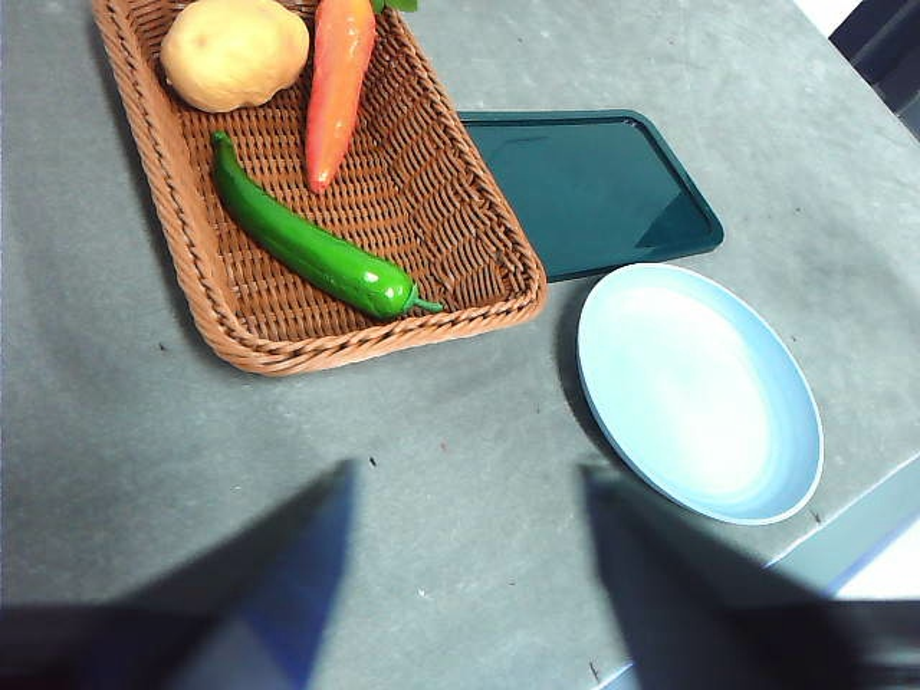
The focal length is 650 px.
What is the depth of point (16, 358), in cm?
30.8
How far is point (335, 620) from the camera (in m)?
0.306
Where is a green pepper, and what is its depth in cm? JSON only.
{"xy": [305, 249], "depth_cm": 36.0}
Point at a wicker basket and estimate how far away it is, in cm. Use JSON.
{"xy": [482, 216], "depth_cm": 39.7}
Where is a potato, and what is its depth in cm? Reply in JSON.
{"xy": [233, 49], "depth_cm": 38.3}
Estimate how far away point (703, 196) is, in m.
0.606
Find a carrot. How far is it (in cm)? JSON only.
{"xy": [338, 85], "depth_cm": 41.4}
